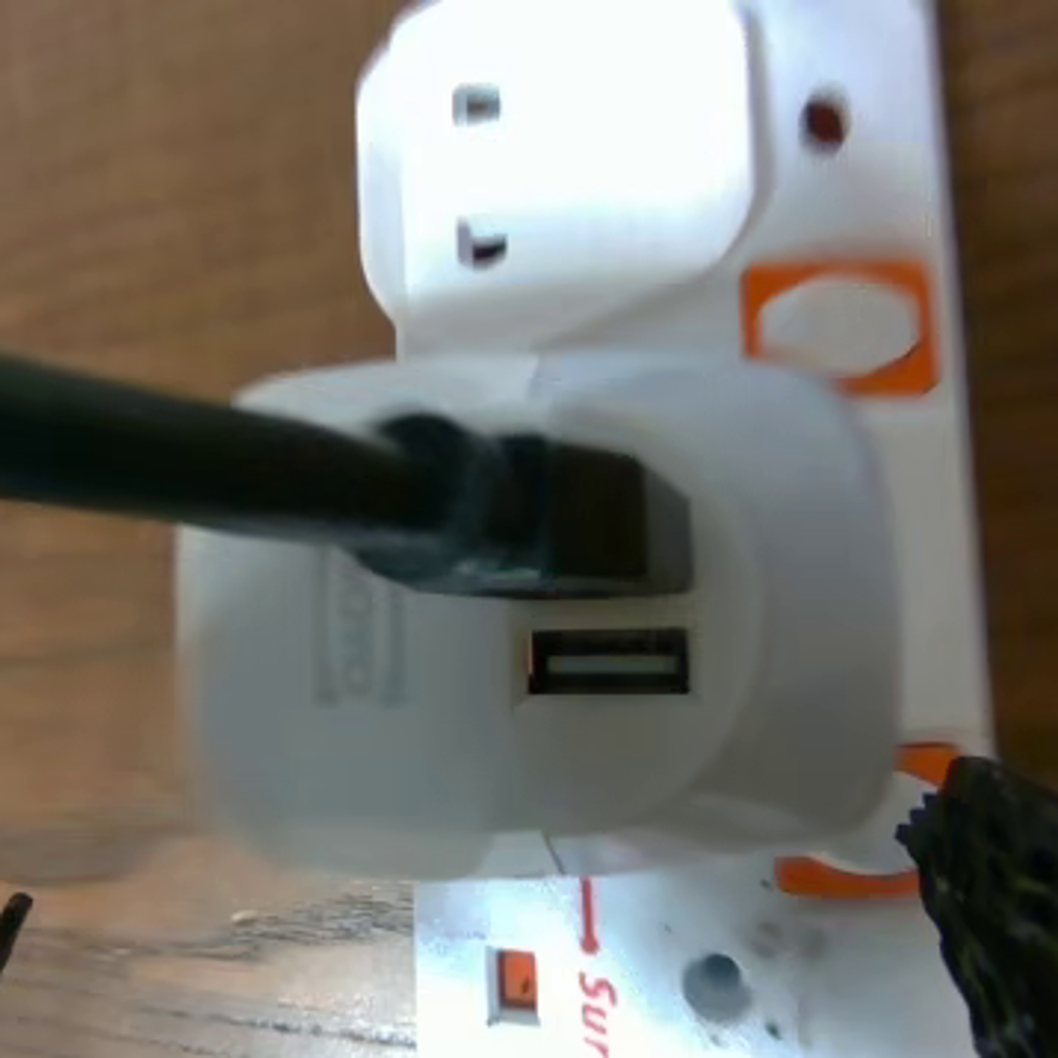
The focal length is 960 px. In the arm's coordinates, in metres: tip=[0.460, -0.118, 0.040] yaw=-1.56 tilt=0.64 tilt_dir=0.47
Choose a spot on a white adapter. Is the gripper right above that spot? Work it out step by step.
White adapter: pixel (450, 737)
Spot straight below the gripper: (408, 879)
Gap right in the image ≈ 0.007 m
Gap up in the image ≈ 0.015 m
Image right, in the arm's axes = (cos(yaw), sin(yaw)) = (cos(-1.56), sin(-1.56)) = (0.011, -1.000)
Image up, in the arm's axes = (-sin(yaw), cos(yaw)) = (1.000, 0.011)
Move = gap right × image right + gap up × image up = 0.007 × (0.011, -1.000) + 0.015 × (1.000, 0.011) = (0.015, -0.007) m
Goal = tip + move = (0.460, -0.118) + (0.015, -0.007) = (0.475, -0.125) m
Distance to move = √(0.015² + (-0.007)²) = 0.017 m
Lined up (within 0.02 m)? 0.017 < 0.02, so yes
